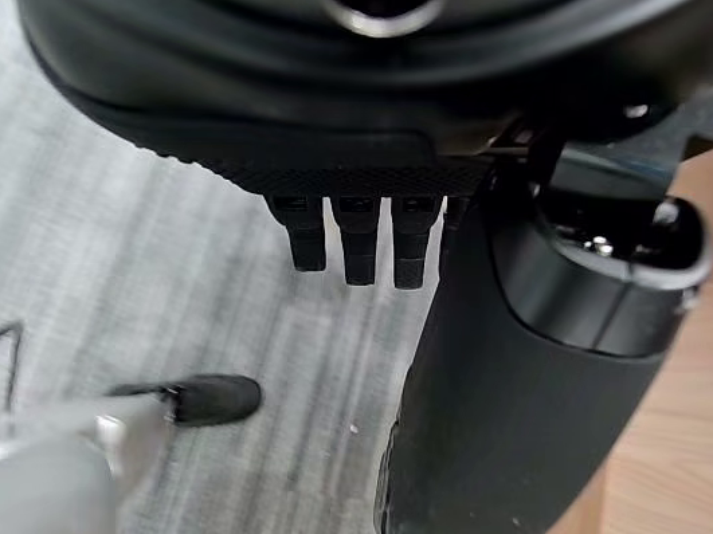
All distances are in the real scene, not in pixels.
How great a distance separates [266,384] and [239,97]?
60.1cm

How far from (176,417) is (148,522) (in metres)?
0.149

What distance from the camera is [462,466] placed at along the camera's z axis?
0.214 ft

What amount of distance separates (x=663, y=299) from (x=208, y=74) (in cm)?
6.3

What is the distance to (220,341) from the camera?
1.972ft

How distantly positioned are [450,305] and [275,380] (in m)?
0.591

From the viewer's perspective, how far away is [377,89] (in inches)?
1.96

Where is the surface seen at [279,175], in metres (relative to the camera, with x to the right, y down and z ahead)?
(-0.017, -0.021, 0.094)

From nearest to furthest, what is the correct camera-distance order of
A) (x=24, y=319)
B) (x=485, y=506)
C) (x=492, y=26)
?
(x=492, y=26), (x=485, y=506), (x=24, y=319)

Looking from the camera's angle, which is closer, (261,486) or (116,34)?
(116,34)

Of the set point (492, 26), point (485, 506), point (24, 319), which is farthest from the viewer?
point (24, 319)

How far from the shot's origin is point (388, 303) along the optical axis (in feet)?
2.224

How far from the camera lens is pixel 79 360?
0.554m

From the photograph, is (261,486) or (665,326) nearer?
(665,326)

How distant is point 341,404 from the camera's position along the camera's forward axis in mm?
638

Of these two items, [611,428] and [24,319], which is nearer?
[611,428]

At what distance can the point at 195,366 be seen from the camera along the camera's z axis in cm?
58.8

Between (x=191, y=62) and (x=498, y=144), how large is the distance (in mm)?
41

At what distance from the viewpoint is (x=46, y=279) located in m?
0.557

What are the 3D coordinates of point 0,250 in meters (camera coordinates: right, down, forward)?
(-0.439, -0.021, 0.549)

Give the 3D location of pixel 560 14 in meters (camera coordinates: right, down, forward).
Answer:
(0.022, -0.027, 0.042)

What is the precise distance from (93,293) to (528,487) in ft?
2.046

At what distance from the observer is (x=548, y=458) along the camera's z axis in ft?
0.201
